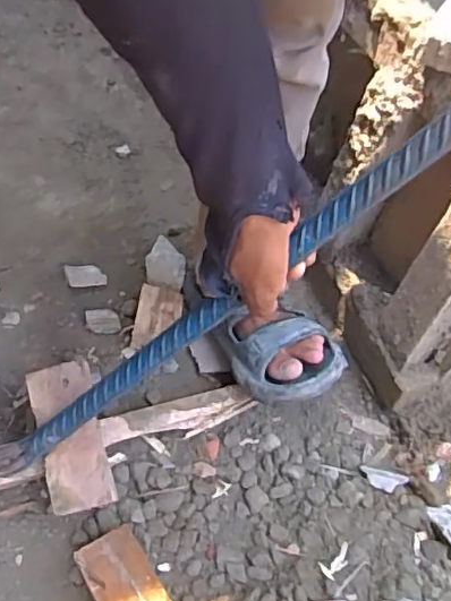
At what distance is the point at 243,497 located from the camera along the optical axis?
69.5 centimetres

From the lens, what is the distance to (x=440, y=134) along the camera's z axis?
17.61 inches

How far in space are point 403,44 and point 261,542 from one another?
0.506 metres

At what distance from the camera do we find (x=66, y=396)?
63.2 cm

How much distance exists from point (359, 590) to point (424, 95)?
473 millimetres

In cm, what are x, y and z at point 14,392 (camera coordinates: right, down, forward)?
(-25.3, 11.0, 72.8)

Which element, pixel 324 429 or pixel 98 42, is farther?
pixel 98 42

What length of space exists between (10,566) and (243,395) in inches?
12.20

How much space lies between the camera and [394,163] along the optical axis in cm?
46.2

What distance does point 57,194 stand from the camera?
0.925 meters

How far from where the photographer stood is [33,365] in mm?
750

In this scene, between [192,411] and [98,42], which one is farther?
[98,42]

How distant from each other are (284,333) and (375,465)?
184mm

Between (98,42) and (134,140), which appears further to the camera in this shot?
(98,42)

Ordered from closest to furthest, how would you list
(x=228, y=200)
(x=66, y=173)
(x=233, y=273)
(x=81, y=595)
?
(x=228, y=200), (x=233, y=273), (x=81, y=595), (x=66, y=173)

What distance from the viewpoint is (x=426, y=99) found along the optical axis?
1.946 feet

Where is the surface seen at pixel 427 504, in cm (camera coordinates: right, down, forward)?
(21.5, 22.0, 69.7)

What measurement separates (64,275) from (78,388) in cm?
23.5

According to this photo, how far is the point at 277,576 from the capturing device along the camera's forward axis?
2.101 feet

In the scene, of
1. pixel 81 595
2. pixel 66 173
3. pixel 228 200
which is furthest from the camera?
pixel 66 173

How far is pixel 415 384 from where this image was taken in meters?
0.720

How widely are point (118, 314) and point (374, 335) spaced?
31.4cm

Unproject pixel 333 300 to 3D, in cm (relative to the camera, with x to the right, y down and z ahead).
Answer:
(13.4, 0.1, 82.1)
